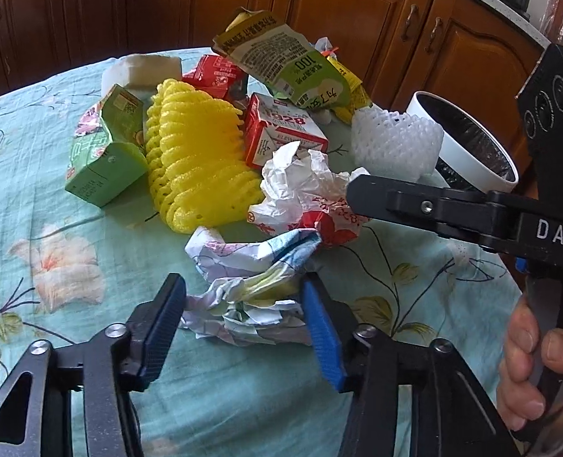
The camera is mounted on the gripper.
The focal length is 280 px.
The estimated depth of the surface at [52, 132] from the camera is 6.9 inches.
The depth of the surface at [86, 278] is 4.8 inches.
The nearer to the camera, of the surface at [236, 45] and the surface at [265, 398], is the surface at [265, 398].
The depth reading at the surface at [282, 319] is 4.4 inches.
